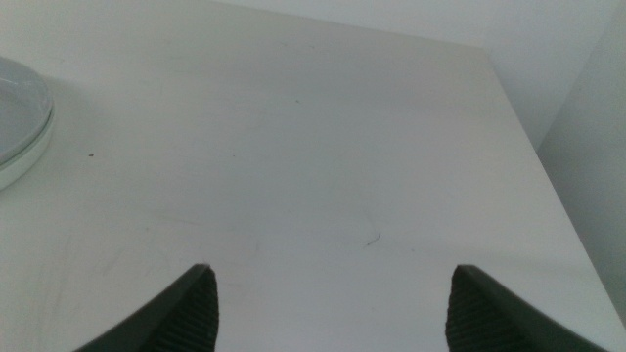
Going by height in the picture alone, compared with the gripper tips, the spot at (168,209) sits higher.
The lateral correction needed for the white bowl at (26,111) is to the left.
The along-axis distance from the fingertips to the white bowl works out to 24.8 centimetres.
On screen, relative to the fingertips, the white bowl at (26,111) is higher.
